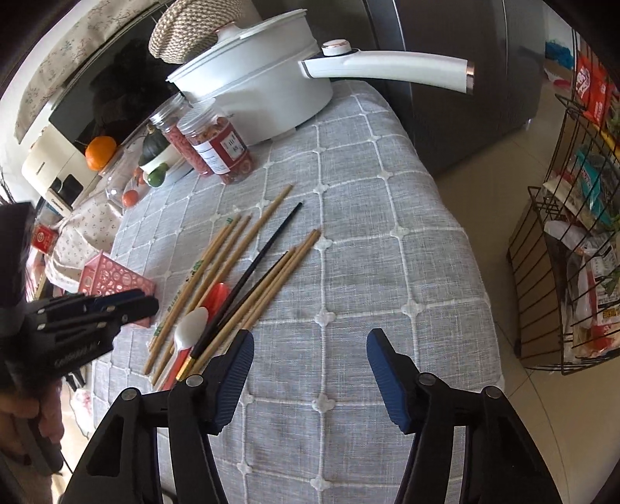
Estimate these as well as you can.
farther from camera: pixel [324, 256] or pixel [485, 122]?
Options: pixel [324, 256] | pixel [485, 122]
Answer: pixel [485, 122]
Which is closer: pixel [176, 154], pixel [231, 145]?
Options: pixel [176, 154] | pixel [231, 145]
Answer: pixel [231, 145]
For pixel [188, 144] and pixel [131, 402], whose distance to the camera is larger?
Options: pixel [188, 144] | pixel [131, 402]
Answer: pixel [188, 144]
